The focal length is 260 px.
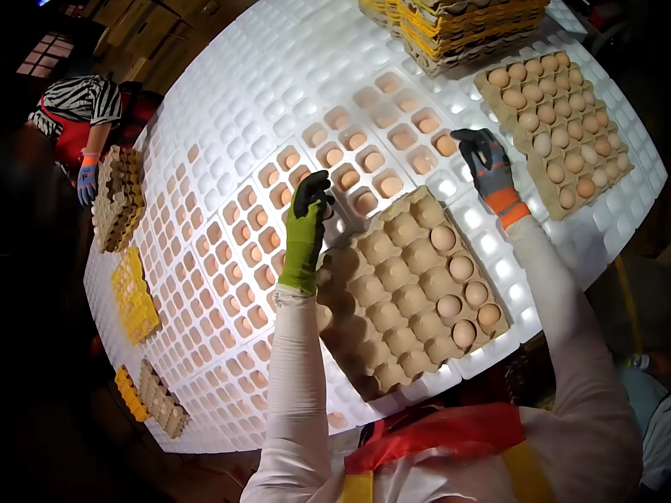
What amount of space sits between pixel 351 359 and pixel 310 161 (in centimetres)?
37.4

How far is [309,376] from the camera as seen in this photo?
0.318 meters

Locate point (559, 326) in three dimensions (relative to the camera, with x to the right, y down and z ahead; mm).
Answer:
(307, 109, 244)

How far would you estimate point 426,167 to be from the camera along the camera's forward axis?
441 mm

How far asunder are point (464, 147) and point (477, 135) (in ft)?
0.097

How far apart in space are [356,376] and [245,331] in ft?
0.948

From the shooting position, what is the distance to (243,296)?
1.902ft

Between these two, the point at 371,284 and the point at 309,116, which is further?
the point at 309,116

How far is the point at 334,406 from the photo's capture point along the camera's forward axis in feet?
1.627

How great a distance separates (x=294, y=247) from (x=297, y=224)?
3.2 cm

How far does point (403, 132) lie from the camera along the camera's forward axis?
1.493ft

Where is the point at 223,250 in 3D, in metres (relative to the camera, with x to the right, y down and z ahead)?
(-0.267, -0.002, 0.570)

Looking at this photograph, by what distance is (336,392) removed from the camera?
496 mm

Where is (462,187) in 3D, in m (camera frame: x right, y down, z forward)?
(0.213, -0.108, 0.388)

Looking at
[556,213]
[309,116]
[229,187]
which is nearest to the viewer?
[556,213]

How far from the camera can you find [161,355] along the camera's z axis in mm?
720

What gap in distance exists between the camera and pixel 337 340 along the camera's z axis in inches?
16.85

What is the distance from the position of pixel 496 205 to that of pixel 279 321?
1.153 ft

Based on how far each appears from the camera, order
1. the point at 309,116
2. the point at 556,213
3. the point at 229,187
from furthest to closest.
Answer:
the point at 229,187, the point at 309,116, the point at 556,213

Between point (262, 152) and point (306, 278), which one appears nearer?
point (306, 278)

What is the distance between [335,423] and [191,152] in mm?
799

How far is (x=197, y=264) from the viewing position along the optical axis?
599 millimetres
